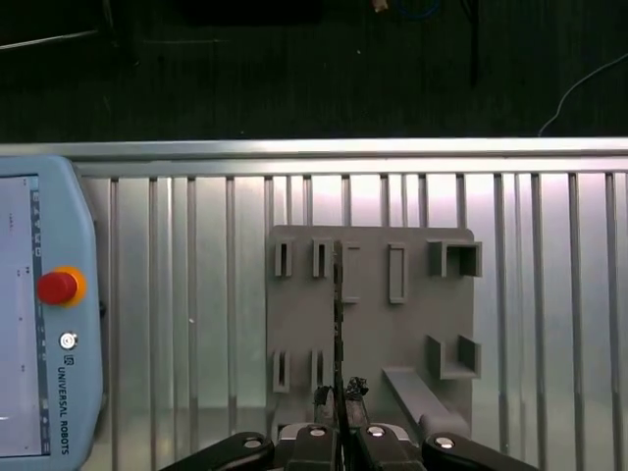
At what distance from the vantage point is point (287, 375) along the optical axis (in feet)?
1.196

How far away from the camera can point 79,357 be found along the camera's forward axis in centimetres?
34.9

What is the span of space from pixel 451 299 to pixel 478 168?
13.9 cm

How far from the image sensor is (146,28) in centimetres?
122.4

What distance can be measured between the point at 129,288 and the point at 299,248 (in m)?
0.178

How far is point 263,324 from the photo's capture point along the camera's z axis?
39.4cm

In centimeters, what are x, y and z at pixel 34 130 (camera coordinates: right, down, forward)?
(-88.3, -35.2, 122.2)

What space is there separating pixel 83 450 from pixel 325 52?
121.2 cm

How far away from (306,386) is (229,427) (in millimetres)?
90

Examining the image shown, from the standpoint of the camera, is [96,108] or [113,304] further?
[96,108]

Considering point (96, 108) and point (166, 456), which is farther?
point (96, 108)

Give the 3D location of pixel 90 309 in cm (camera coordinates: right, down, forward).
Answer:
(-20.2, 6.3, 35.2)

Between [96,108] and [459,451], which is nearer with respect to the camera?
[459,451]

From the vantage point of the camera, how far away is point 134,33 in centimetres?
122.3

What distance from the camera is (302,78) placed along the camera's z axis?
1.228m

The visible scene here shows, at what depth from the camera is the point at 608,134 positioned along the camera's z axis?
1254 millimetres

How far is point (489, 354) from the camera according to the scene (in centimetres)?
39.8

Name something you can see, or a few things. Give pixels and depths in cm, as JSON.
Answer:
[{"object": "desk", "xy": [197, 295], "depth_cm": 39.4}, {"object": "grey slotted plate", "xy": [412, 325], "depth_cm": 39.0}]
